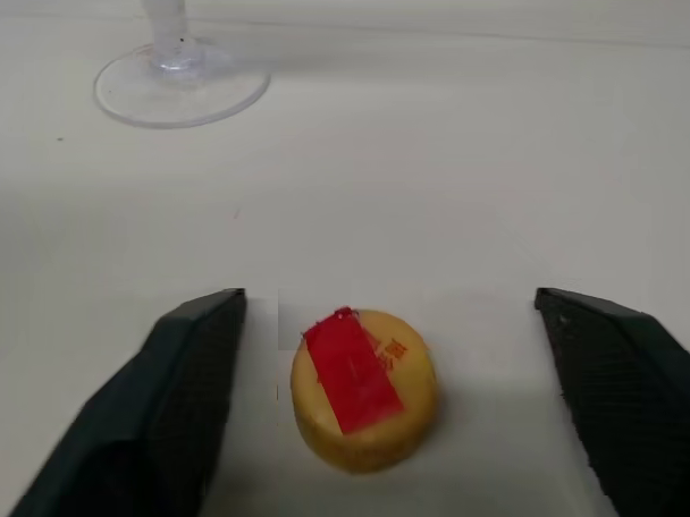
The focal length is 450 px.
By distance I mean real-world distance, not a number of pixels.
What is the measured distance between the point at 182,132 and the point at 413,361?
0.419 ft

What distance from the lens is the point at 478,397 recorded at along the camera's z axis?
9.3 centimetres

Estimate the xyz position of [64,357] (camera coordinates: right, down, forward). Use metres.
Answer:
(-0.062, 0.022, 0.099)

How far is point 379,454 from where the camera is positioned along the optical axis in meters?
0.079

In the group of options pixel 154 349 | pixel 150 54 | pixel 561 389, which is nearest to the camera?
pixel 154 349

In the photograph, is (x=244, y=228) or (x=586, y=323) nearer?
(x=586, y=323)

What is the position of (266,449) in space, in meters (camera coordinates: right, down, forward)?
(-0.015, 0.038, 0.087)

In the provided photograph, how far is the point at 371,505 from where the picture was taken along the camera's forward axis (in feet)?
0.267

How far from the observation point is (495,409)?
0.091 metres

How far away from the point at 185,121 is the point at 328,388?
12.8 cm

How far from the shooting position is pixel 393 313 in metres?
0.107

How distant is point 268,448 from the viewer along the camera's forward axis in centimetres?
8.7

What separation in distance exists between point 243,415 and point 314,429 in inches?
0.73

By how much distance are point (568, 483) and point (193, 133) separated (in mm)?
156

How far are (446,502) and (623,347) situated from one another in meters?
0.041

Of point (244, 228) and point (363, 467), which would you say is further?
point (244, 228)

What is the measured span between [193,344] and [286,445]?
1.25 inches

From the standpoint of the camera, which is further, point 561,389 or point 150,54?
point 150,54

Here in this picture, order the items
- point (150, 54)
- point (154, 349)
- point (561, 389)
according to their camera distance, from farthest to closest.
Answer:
point (150, 54)
point (561, 389)
point (154, 349)

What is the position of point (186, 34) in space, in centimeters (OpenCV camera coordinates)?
(-6.7, -9.5, 18.9)

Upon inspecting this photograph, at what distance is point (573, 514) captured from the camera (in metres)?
0.078

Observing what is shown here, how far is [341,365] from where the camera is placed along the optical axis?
0.275ft

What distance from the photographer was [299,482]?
8.4cm
